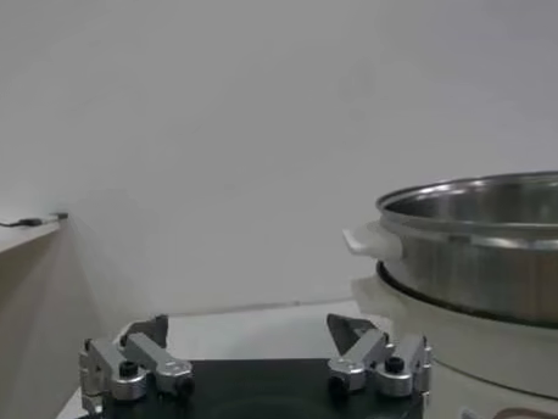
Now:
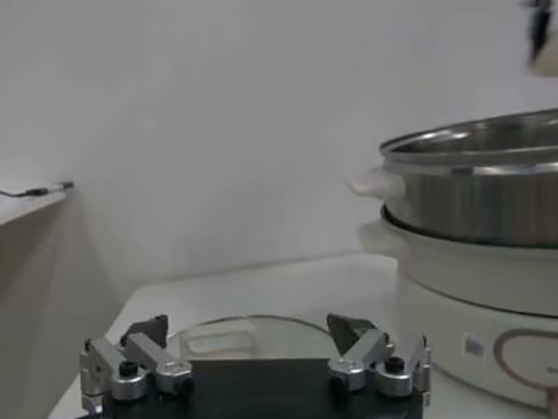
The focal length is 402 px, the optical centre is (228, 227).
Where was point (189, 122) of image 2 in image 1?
[188, 160]
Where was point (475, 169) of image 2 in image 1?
[473, 239]
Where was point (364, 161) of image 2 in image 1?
[362, 213]
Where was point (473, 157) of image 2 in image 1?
[471, 227]
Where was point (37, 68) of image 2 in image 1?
[40, 100]
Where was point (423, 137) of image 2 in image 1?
[421, 191]
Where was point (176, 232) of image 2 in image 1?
[169, 269]
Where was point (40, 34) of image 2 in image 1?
[46, 68]
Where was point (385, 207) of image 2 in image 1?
[381, 264]
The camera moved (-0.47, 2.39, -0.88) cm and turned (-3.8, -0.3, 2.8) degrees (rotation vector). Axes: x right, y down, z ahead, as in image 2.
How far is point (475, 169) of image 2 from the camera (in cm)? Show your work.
Match in image 1: (473, 239)
Lens distortion: small
Without the rotation = (473, 239) rotated by (3.8, 0.3, -2.8) degrees = (476, 200)
Shift in y = 200 - 169 = 31 px
Pixels from centre = 200 - 227 = -27 px
Depth = (focal length * move down - pixels from centre * move ahead) / shift = (402 * 2.39 - (-27) * (-0.88)) / 31 = (960.78 - 23.76) / 31 = 937.02 / 31 = 30.2 cm
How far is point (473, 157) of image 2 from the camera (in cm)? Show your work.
Match in image 1: (471, 227)
Lens distortion: small
Without the rotation = (471, 227) rotated by (3.8, 0.3, -2.8) degrees = (474, 188)
Shift in y = 188 - 157 = 31 px
Pixels from centre = 188 - 227 = -39 px
Depth = (focal length * move down - pixels from centre * move ahead) / shift = (402 * 2.39 - (-39) * (-0.88)) / 31 = (960.78 - 34.32) / 31 = 926.46 / 31 = 29.9 cm
